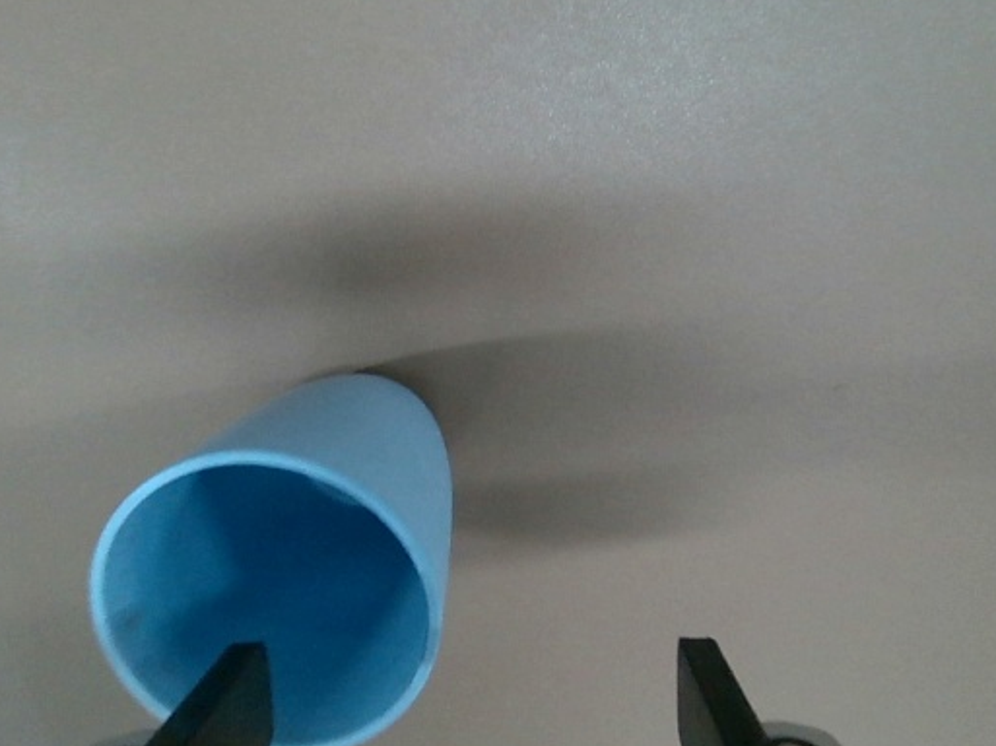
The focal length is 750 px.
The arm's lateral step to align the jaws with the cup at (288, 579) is 63 millimetres to the left.
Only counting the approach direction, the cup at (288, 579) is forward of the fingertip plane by 74 millimetres.
